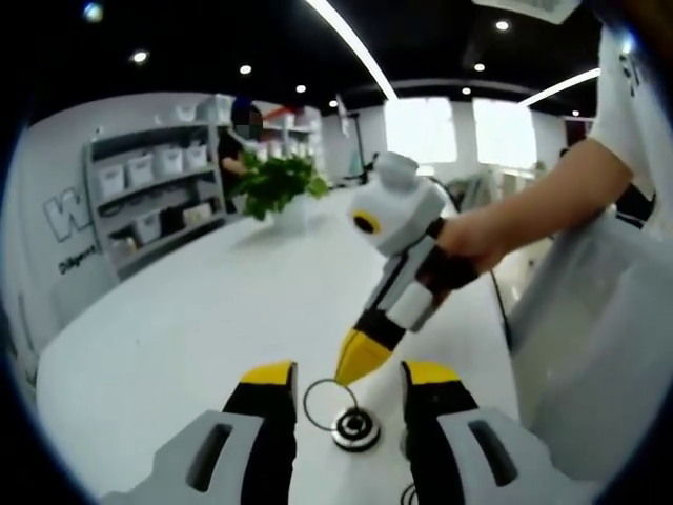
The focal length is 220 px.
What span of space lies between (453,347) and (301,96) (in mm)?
5040

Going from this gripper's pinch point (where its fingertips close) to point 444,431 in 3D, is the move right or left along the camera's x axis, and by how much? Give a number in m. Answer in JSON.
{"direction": "right", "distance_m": 0.027}

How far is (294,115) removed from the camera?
3.513 m

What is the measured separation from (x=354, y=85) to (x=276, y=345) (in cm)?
506.6

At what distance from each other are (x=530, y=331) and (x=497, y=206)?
0.562 feet

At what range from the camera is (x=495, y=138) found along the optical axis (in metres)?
3.520

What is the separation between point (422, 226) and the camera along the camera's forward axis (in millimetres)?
164

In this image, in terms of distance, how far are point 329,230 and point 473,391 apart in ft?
2.115

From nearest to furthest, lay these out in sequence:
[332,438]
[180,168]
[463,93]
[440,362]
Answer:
1. [332,438]
2. [440,362]
3. [180,168]
4. [463,93]

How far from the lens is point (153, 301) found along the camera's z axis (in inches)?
16.61

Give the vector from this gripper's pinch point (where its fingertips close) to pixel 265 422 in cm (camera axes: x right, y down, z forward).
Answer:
(-2.9, -0.5, -5.9)

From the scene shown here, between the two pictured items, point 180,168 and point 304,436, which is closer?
point 304,436

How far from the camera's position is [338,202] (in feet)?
4.057

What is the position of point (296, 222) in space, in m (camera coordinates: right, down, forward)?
(-0.173, -0.133, 0.790)

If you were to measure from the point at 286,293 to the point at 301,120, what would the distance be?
4254 mm

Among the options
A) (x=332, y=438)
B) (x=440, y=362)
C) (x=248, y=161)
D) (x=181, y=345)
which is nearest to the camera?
(x=332, y=438)

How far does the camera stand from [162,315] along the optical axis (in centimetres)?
36.3

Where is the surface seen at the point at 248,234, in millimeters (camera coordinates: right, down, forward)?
(-399, -106, 877)

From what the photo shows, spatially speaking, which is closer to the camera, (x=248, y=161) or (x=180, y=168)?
(x=248, y=161)

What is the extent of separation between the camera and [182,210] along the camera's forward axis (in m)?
1.841

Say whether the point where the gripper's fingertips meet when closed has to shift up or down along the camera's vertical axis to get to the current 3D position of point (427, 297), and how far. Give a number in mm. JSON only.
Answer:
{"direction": "up", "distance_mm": 32}

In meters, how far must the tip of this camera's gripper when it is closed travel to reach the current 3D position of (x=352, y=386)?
0.120

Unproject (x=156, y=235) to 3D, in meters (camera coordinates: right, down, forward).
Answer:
(-1.835, -0.237, 1.611)

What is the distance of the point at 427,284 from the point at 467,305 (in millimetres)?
192

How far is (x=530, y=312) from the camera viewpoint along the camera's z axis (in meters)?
0.208

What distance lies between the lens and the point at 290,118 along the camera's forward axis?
3094mm
